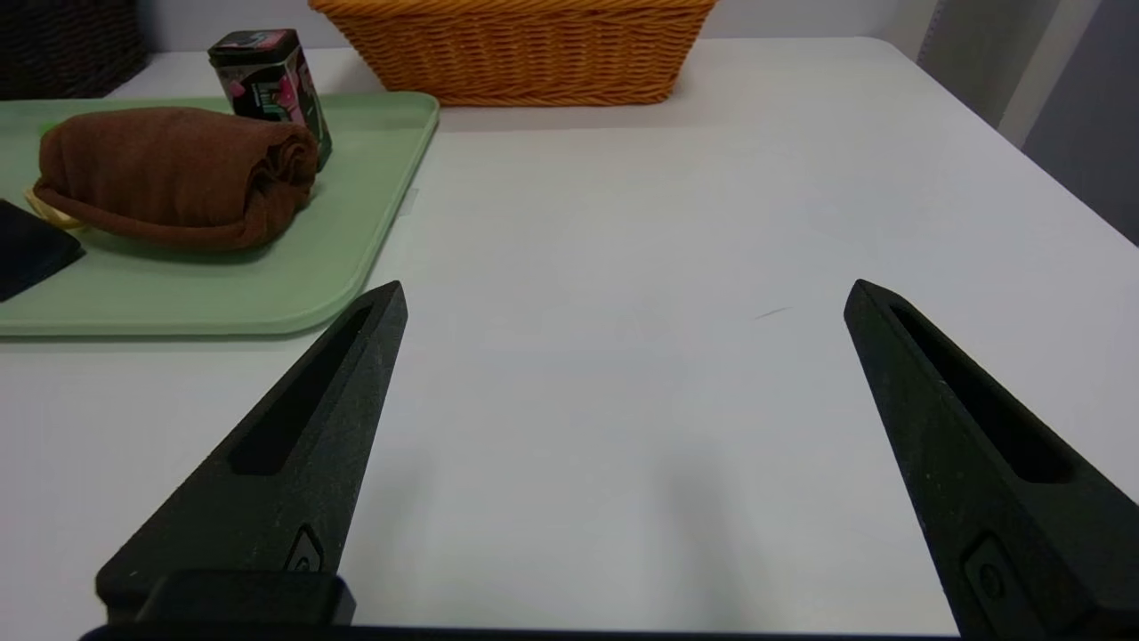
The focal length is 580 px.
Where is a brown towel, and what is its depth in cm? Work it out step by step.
Position in the image: (180, 176)
Edge pixels: (165, 245), (185, 108)
Apparent size = √((185 − 165)² + (245 − 108)²) = 138 px
Real size ≈ 7.1 cm
Depth = focal length × real size / apparent size = 580 × 7.1 / 138 = 29.8 cm
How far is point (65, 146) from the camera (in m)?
0.285
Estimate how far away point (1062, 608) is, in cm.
6.2
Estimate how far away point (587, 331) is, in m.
0.261
